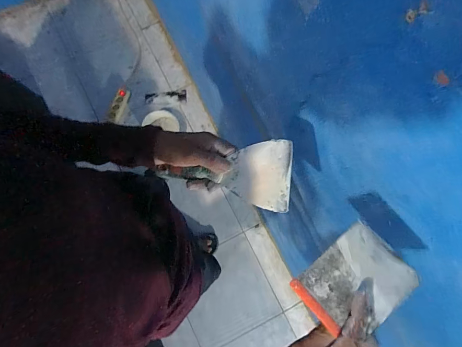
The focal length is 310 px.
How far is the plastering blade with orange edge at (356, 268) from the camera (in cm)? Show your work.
Opposite edges: (317, 319), (393, 250)
Actual size across the view ≈ 10.1 cm
Size in the image = √((393 − 317)² + (319 − 250)²) = 103 px
Distance from the camera = focal length × actual size / size in the image = 310 × 10.1 / 103 = 30.4 cm
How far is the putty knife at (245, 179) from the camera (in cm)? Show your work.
Opposite edges: (155, 170), (290, 181)
Actual size across the view ≈ 19.3 cm
Size in the image = √((290 − 155)² + (181 − 170)²) = 135 px
Distance from the camera = focal length × actual size / size in the image = 310 × 19.3 / 135 = 44.3 cm
